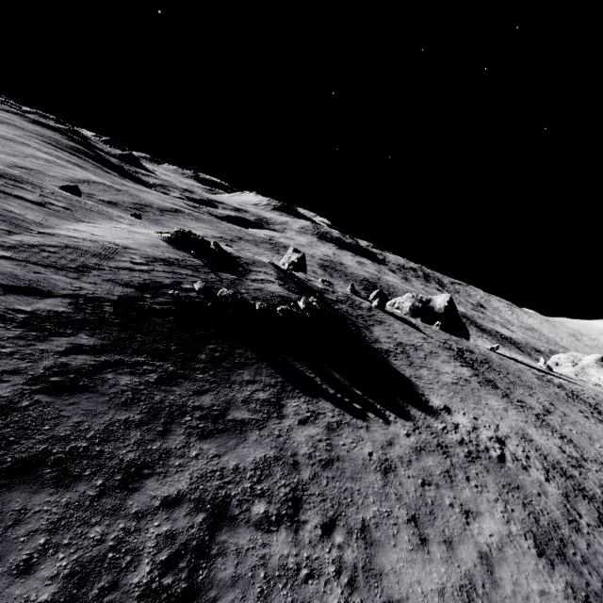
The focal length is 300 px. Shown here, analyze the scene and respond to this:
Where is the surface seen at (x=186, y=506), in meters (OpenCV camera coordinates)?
(-2.65, 4.71, 6.93)

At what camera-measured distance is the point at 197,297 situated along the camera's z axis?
1670 centimetres

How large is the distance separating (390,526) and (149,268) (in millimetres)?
16369

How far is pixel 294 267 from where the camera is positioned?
50.0m

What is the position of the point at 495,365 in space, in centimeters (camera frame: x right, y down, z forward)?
(2310, 759, 3597)

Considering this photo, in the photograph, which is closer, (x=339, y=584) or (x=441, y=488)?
(x=339, y=584)

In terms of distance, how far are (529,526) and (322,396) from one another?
9.01 m

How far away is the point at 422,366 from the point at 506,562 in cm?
1597

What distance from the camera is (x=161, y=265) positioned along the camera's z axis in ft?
59.7

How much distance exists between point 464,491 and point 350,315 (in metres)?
18.3

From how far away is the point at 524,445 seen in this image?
18.0 m

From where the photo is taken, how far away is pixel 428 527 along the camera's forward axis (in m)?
9.42

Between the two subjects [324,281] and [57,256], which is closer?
[57,256]

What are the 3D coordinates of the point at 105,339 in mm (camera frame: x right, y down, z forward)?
(-7101, 1379, 10898)

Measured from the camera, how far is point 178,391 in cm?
1029

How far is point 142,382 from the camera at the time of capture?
9750mm

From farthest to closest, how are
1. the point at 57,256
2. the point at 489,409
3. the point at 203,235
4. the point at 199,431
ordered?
the point at 203,235
the point at 489,409
the point at 57,256
the point at 199,431

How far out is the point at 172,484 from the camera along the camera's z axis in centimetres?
725

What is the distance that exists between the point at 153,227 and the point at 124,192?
60346mm

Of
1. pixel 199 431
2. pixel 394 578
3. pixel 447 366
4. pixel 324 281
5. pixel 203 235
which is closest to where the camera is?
pixel 394 578

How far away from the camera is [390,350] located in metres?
25.1

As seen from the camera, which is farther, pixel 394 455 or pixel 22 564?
pixel 394 455

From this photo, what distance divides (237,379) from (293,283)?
55.8 feet
